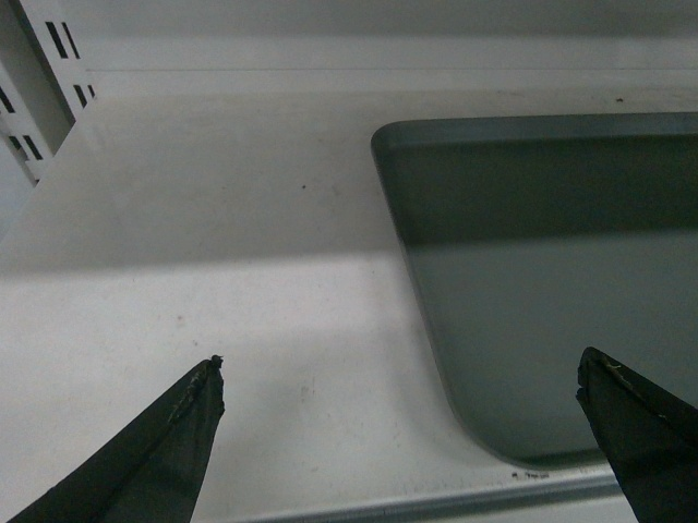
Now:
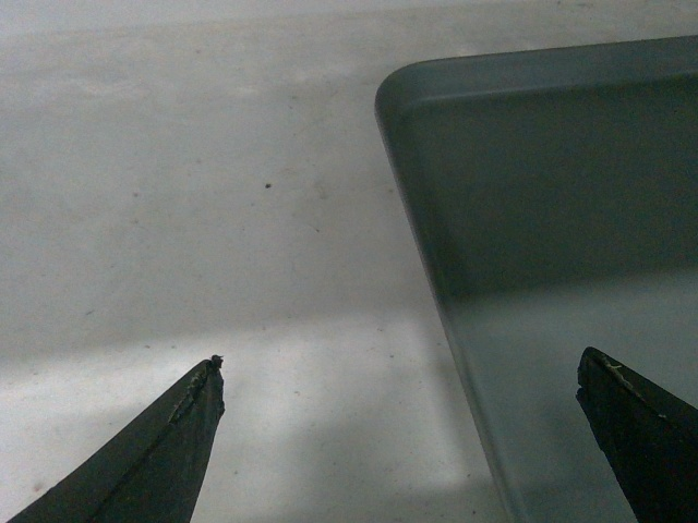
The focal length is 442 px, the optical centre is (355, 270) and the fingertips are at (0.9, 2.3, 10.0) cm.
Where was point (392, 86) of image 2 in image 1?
[382, 134]
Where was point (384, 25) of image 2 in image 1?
[379, 100]
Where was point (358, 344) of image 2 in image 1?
[354, 265]
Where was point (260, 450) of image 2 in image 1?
[297, 308]
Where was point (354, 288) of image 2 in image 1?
[354, 239]
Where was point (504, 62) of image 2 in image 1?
[453, 124]
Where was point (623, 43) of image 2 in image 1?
[530, 116]
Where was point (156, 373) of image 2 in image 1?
[240, 273]
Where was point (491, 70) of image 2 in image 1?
[445, 128]
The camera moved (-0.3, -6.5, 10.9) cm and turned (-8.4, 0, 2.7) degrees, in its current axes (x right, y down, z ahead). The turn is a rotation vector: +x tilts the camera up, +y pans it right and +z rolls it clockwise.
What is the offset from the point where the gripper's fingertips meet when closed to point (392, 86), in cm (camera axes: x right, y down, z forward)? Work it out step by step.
Match in image 1: (382, 134)
Lens distortion: small
With the camera's turn undone = (382, 134) rotated by (8.4, 0, -2.7) degrees = (375, 58)
Disparity in y = 58 − 86 = -28 px
Pixels from centre = 58 − 270 = -212 px
Depth = (focal length × move down − pixels from centre × move ahead) ÷ disparity = (442 × (-6.5) − (-212) × 10.9) ÷ (-28) = (-2873 − (-2310.8)) ÷ (-28) = -562.2 ÷ (-28) = 20.1 cm
Right of the camera = (x − centre x) × depth ÷ focal length = (392 − 355) × 20.1 ÷ 442 = 1.7 cm
Down from the camera = (y − centre y) × depth ÷ focal length = (86 − 270) × 20.1 ÷ 442 = -8.4 cm
Offset = (right, down, depth) − fingertips = (1.7, -8.4, 20.1) − (0.9, 2.3, 10.0) = (0.8, -10.7, 10.1) cm
Between the fingers? no
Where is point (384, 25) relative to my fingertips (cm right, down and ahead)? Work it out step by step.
Match in image 1: (379, 100)
Lens distortion: small, but the parallax is too slight for a reliable depth
Estimated depth ≈ 26.7 cm
Right of the camera = (x − centre x) × depth ÷ focal length = (384 − 355) × 26.7 ÷ 442 = 1.8 cm
Down from the camera = (y − centre y) × depth ÷ focal length = (25 − 270) × 26.7 ÷ 442 = -14.8 cm
Offset = (right, down, depth) − fingertips = (1.8, -14.8, 26.7) − (0.9, 2.3, 10.0) = (0.9, -17.1, 16.7) cm
Between the fingers? no
